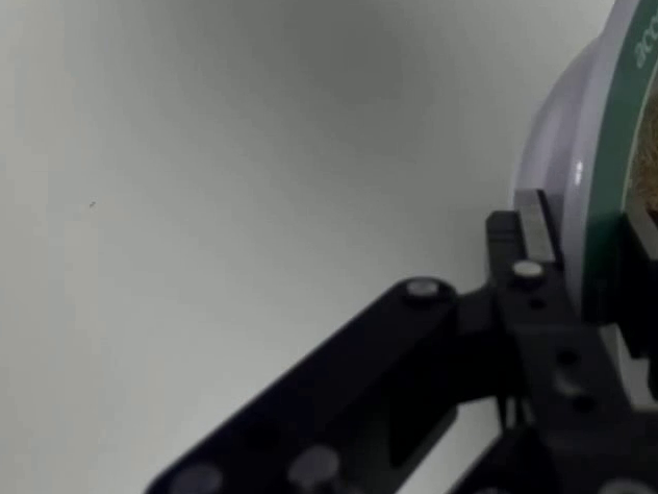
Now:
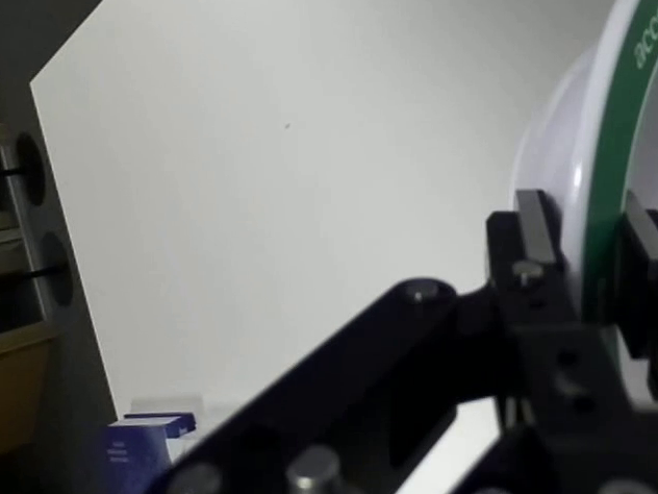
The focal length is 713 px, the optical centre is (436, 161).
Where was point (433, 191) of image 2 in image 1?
[275, 267]
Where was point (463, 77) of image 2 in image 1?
[306, 146]
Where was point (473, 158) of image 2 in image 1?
[320, 231]
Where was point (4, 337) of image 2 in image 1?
out of view
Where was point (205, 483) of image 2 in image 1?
on the gripper
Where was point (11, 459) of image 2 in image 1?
out of view
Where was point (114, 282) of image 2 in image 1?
out of view
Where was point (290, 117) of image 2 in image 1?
[97, 194]
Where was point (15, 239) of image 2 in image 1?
out of view
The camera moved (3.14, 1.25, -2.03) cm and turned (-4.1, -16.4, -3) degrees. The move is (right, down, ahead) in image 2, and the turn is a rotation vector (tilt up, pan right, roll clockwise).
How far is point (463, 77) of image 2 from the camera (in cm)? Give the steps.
Same point in image 1: (306, 146)
Lens distortion: small
Without the rotation = (306, 146) rotated by (4.1, 16.4, 3) degrees = (514, 93)
Disparity in x = 514 - 463 = 51 px
Pixels from centre = 514 - 436 = 78 px
Depth = (focal length * move right - pixels from centre * move ahead) / disparity = (713 * 3.14 - 78 * (-2.03)) / 51 = (2238.82 - (-158.34)) / 51 = 2397.16 / 51 = 47.0 cm
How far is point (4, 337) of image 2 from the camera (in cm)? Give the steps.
Same point in image 1: out of view, so can't triangulate
Estimated depth ~ 345.1 cm
